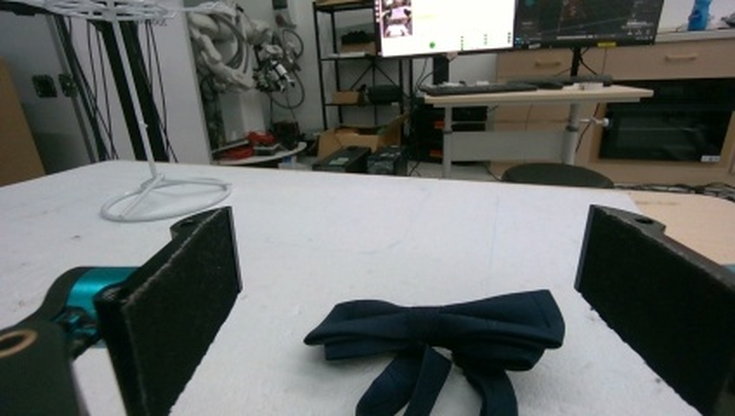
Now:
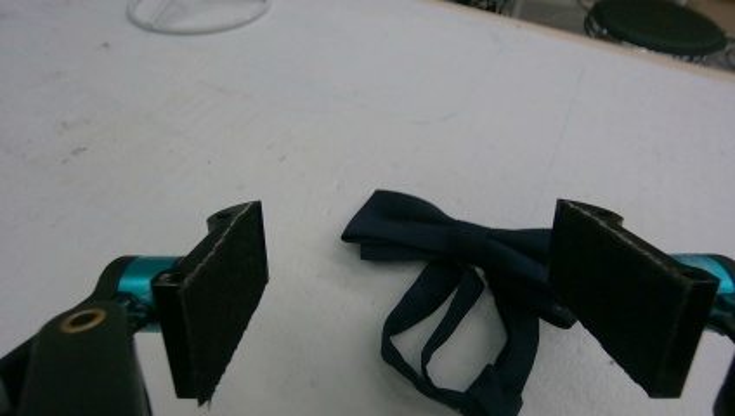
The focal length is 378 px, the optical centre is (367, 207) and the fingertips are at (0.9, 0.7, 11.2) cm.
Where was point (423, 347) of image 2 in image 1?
out of view
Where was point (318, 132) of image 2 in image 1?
[277, 272]
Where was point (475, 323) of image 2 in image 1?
[453, 405]
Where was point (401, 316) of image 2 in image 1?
[372, 403]
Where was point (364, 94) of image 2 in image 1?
[317, 240]
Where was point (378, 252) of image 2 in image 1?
[342, 349]
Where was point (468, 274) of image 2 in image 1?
[430, 352]
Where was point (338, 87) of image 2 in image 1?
[294, 238]
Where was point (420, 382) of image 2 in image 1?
out of view
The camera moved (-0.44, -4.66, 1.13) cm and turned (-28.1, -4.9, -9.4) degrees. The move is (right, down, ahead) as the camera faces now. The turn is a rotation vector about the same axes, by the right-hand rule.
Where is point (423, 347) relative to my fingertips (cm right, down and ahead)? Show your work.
In image 1: out of view, so can't triangulate
Depth: about 16.1 cm
Right of the camera = (x - centre x) * depth / focal length = (423 - 367) * 16.1 / 378 = 2.4 cm
Down from the camera = (y - centre y) * depth / focal length = (347 - 207) * 16.1 / 378 = 6.0 cm
Offset = (right, down, depth) - fingertips = (2.4, 6.0, 16.1) - (0.9, 0.7, 11.2) = (1.5, 5.3, 4.9) cm
Between the fingers? no
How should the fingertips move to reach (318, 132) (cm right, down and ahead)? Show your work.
In image 1: (277, 272)
Lens distortion: small
Without the rotation = (277, 272) rotated by (28.1, 4.9, 9.4) degrees = (314, 69)
Shift in y = 69 - 132 = -63 px
Pixels from centre = 69 - 207 = -138 px
Depth = (focal length * move down - pixels from centre * move ahead) / shift = (378 * (-4.66) - (-138) * 1.13) / (-63) = (-1761.48 - (-155.94)) / (-63) = -1605.54 / (-63) = 25.5 cm
Right of the camera = (x - centre x) * depth / focal length = (318 - 367) * 25.5 / 378 = -3.3 cm
Down from the camera = (y - centre y) * depth / focal length = (132 - 207) * 25.5 / 378 = -5.1 cm
Offset = (right, down, depth) - fingertips = (-3.3, -5.1, 25.5) - (0.9, 0.7, 11.2) = (-4.2, -5.8, 14.3) cm
Between the fingers? no
